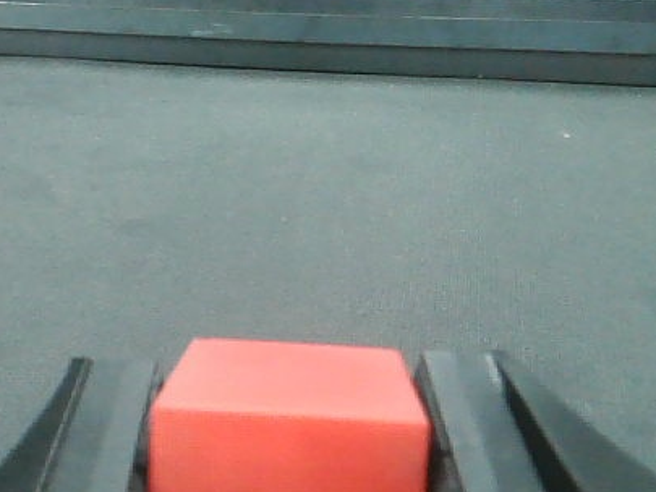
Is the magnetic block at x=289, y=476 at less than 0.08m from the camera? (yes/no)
No.

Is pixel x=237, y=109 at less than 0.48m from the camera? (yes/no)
No.

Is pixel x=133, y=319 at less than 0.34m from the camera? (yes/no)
No.

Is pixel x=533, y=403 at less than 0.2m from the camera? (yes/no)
Yes.

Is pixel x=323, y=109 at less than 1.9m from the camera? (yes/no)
Yes.

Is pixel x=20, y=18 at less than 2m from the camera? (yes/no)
Yes.

